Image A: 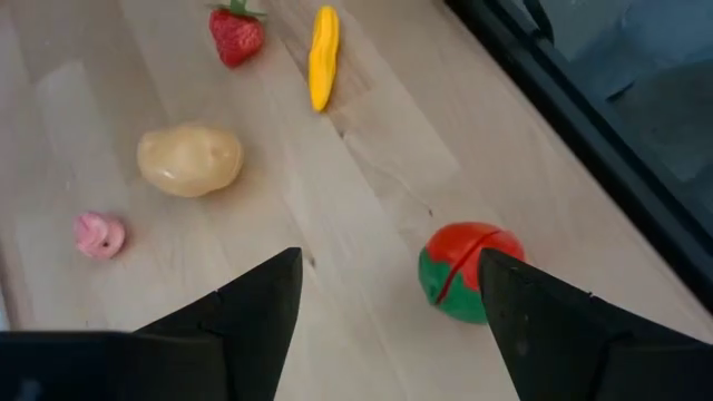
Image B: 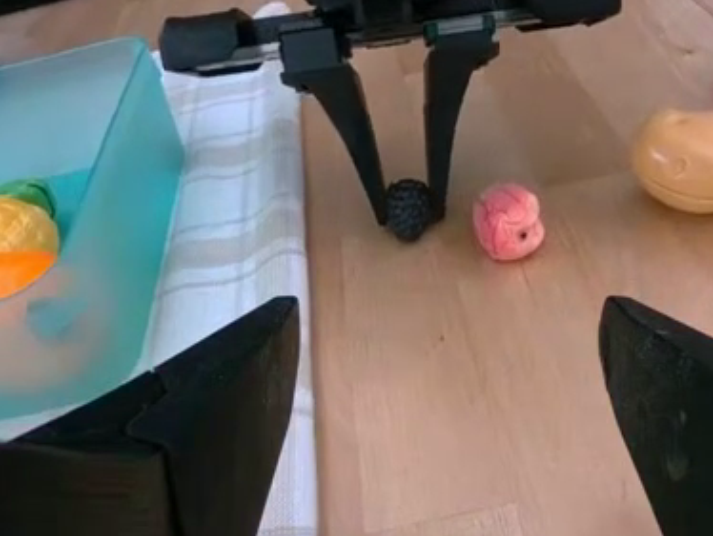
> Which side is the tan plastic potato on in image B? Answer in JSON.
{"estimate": "right"}
